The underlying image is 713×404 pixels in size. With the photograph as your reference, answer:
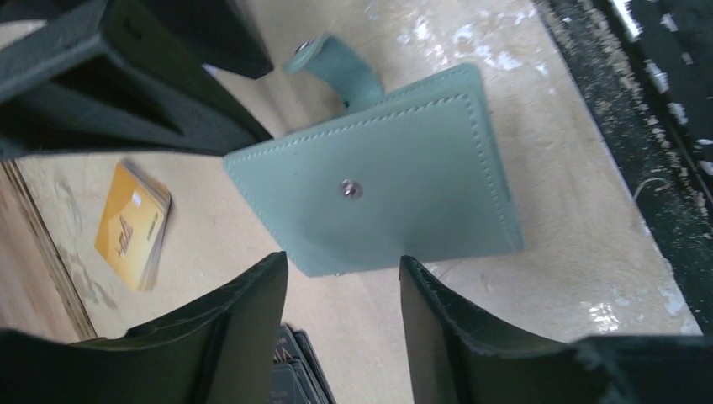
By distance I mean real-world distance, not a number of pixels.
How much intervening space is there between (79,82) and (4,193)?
1.093ft

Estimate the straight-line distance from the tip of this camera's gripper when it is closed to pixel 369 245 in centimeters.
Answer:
1.4

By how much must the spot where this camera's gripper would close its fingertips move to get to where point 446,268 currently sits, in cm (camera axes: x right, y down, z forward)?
(4.7, 0.5, 1.9)

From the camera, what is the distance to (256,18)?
7.24 inches

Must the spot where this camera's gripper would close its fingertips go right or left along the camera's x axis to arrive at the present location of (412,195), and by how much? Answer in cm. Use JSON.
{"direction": "right", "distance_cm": 2.6}

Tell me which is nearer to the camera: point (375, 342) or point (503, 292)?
point (503, 292)

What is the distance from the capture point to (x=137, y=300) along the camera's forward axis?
29.0cm

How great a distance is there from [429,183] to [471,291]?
0.222ft

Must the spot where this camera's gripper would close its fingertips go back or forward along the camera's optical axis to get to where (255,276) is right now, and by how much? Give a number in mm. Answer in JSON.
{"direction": "back", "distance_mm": 35}

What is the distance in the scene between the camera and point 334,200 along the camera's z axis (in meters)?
0.142

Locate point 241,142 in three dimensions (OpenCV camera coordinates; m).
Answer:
(-0.049, -0.025, 0.146)

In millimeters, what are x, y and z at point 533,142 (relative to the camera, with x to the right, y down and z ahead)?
(67, -24, 141)

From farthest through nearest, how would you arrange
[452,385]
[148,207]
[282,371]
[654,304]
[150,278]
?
[150,278], [148,207], [282,371], [654,304], [452,385]

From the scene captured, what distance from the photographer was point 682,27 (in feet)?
0.367

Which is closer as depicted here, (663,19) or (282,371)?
(663,19)

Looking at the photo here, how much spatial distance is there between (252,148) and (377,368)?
13.4 cm

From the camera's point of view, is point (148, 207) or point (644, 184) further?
point (148, 207)

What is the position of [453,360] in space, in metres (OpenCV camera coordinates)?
(0.015, 0.026, 0.061)

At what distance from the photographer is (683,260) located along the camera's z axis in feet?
0.422

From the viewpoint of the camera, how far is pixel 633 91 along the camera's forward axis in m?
0.125

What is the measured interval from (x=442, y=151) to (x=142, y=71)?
8.9 cm

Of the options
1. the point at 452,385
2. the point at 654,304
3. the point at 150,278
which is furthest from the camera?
the point at 150,278

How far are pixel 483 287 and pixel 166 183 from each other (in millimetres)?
211

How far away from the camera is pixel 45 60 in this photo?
89 millimetres

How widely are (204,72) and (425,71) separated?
87mm

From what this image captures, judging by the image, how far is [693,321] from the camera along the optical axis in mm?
130

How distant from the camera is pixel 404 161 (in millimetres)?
121
